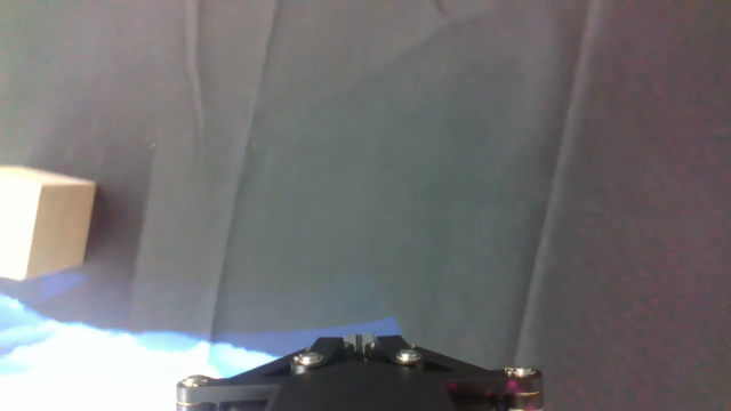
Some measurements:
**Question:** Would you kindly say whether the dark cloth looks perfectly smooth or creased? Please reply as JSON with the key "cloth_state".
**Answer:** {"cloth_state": "creased"}

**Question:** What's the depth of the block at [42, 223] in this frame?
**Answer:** about 32.0 cm

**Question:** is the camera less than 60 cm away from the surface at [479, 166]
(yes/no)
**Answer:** yes

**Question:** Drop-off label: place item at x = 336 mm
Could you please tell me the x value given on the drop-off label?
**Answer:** The drop-off label gives an x value of 336 mm.

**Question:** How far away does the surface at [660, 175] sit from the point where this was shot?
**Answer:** about 33.5 cm

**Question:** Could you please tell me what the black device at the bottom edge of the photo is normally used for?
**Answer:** Gripping and picking up objects

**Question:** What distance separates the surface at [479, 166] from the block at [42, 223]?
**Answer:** about 27.9 cm

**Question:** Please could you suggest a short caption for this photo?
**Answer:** Robot gripper over a dark cloth

